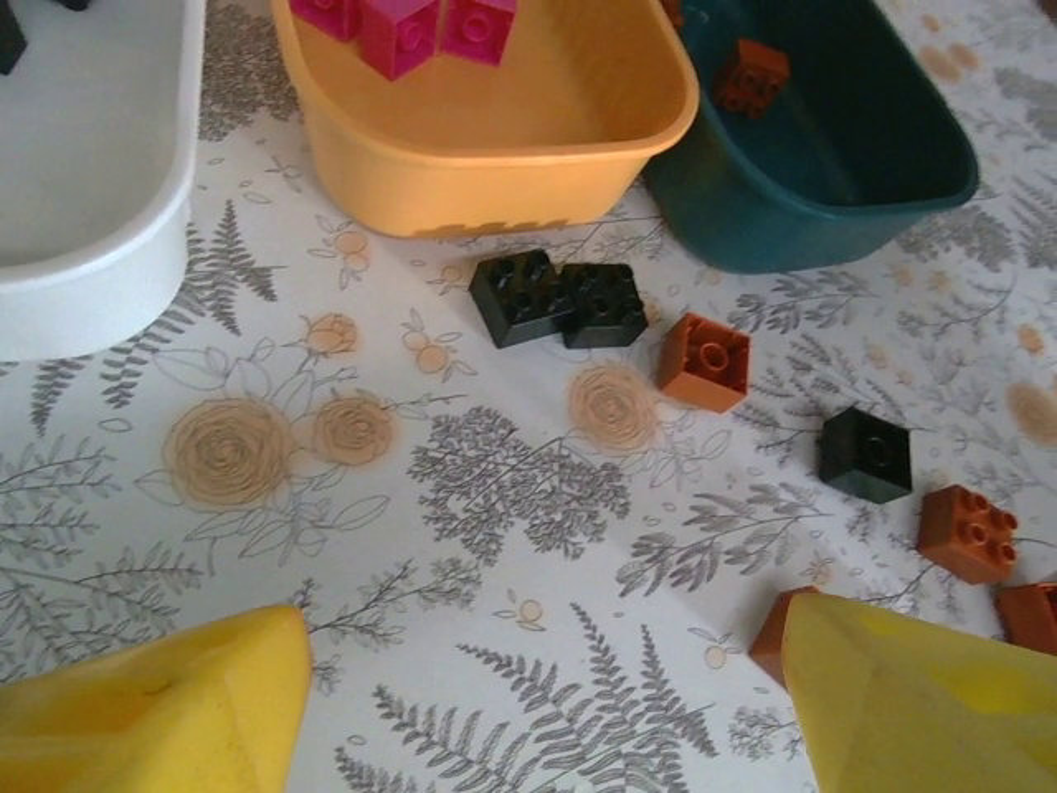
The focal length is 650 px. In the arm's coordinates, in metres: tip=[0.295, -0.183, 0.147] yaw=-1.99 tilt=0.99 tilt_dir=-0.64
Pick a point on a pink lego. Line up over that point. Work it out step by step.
Pink lego: pixel (398, 33)
Going straight down, the gripper lands at: (413, 694)
Offset right in the image: about -0.035 m
Offset up in the image: about 0.267 m
Image right, in the arm's axes = (cos(yaw), sin(yaw)) = (cos(-1.99), sin(-1.99)) = (-0.407, -0.913)
Image up, in the arm's axes = (-sin(yaw), cos(yaw)) = (0.913, -0.407)
Move = offset right * image right + offset up * image up = -0.035 * (-0.407, -0.913) + 0.267 * (0.913, -0.407) = (0.258, -0.077) m
Goal = tip + move = (0.295, -0.183) + (0.258, -0.077) = (0.553, -0.260) m
Length of the move = sqrt(0.258^2 + (-0.077)^2) = 0.269 m
Lined up already (within 0.02 m)? 0.269 >= 0.02, so no
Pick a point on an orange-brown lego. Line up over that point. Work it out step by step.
Orange-brown lego: pixel (963, 536)
Going straight down, the gripper lands at: (413, 694)
Offset right in the image: about 0.225 m
Offset up in the image: about 0.062 m
Image right, in the arm's axes = (cos(yaw), sin(yaw)) = (cos(-1.99), sin(-1.99)) = (-0.407, -0.913)
Image up, in the arm's axes = (-sin(yaw), cos(yaw)) = (0.913, -0.407)
Move = offset right * image right + offset up * image up = 0.225 * (-0.407, -0.913) + 0.062 * (0.913, -0.407) = (-0.035, -0.231) m
Goal = tip + move = (0.295, -0.183) + (-0.035, -0.231) = (0.260, -0.414) m
Length of the move = sqrt((-0.035)^2 + (-0.231)^2) = 0.234 m
Lined up already (within 0.02 m)? 0.234 >= 0.02, so no
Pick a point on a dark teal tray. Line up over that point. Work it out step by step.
Dark teal tray: pixel (856, 152)
Going straight down, the gripper lands at: (413, 694)
Offset right in the image: about 0.229 m
Offset up in the image: about 0.289 m
Image right, in the arm's axes = (cos(yaw), sin(yaw)) = (cos(-1.99), sin(-1.99)) = (-0.407, -0.913)
Image up, in the arm's axes = (-sin(yaw), cos(yaw)) = (0.913, -0.407)
Move = offset right * image right + offset up * image up = 0.229 * (-0.407, -0.913) + 0.289 * (0.913, -0.407) = (0.171, -0.327) m
Goal = tip + move = (0.295, -0.183) + (0.171, -0.327) = (0.466, -0.510) m
Length of the move = sqrt(0.171^2 + (-0.327)^2) = 0.369 m
Lined up already (within 0.02 m)? 0.369 >= 0.02, so no
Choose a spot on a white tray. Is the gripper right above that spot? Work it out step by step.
White tray: pixel (101, 94)
Going straight down, the gripper lands at: (413, 694)
Offset right in the image: about -0.145 m
Offset up in the image: about 0.215 m
Image right, in the arm's axes = (cos(yaw), sin(yaw)) = (cos(-1.99), sin(-1.99)) = (-0.407, -0.913)
Image up, in the arm's axes = (-sin(yaw), cos(yaw)) = (0.913, -0.407)
Move = offset right * image right + offset up * image up = -0.145 * (-0.407, -0.913) + 0.215 * (0.913, -0.407) = (0.255, 0.045) m
Goal = tip + move = (0.295, -0.183) + (0.255, 0.045) = (0.550, -0.138) m
Length of the move = sqrt(0.255^2 + 0.045^2) = 0.259 m
Lined up (within 0.02 m)? 0.259 >= 0.02, so no
